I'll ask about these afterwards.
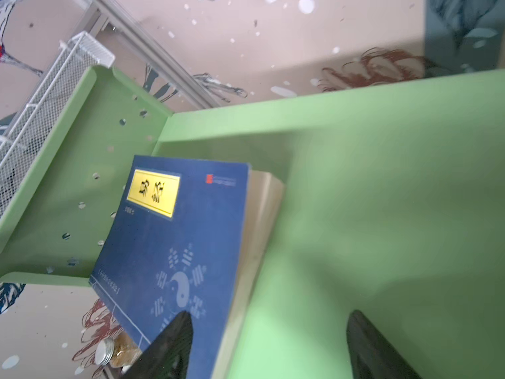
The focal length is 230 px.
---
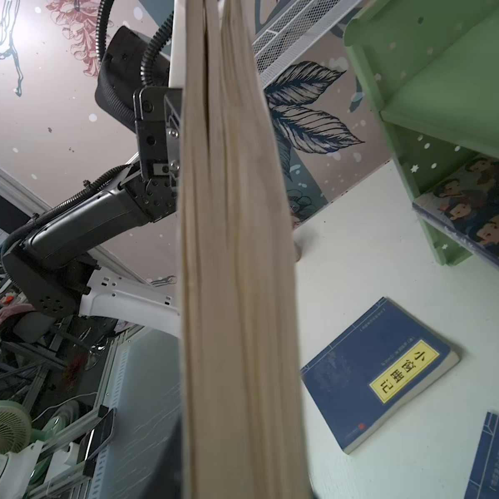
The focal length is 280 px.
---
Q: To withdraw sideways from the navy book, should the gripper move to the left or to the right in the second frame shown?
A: left
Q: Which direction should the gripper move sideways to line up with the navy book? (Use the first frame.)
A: left
